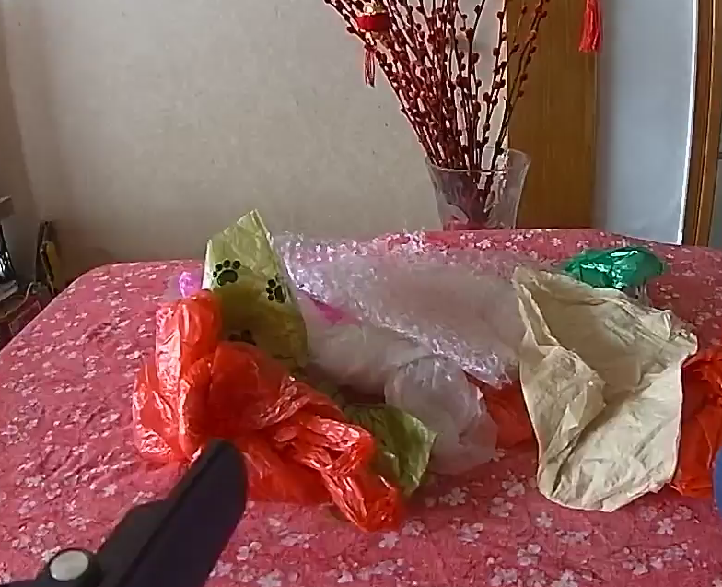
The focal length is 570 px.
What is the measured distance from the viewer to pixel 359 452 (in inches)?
10.07

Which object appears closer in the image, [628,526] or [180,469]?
[628,526]

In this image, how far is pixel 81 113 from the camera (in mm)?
1033

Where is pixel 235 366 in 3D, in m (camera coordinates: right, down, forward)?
(-0.065, 0.037, 0.284)

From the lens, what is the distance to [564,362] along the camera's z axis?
0.289m

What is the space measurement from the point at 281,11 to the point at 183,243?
1.634ft

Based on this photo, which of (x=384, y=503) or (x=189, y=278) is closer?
(x=384, y=503)

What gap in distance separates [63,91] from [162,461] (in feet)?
3.332

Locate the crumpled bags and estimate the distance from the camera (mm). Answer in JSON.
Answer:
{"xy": [267, 416], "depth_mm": 279}

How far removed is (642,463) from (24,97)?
4.224 ft

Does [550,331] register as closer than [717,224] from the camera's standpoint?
Yes

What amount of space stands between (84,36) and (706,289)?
3.740ft

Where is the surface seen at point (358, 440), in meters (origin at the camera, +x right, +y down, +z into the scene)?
(-0.003, 0.068, 0.260)

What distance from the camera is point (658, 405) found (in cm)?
25.5

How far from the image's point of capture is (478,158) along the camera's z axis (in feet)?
2.358

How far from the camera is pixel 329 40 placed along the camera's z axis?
0.925m

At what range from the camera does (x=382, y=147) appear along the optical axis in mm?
1005

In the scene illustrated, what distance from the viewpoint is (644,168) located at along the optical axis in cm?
95.8
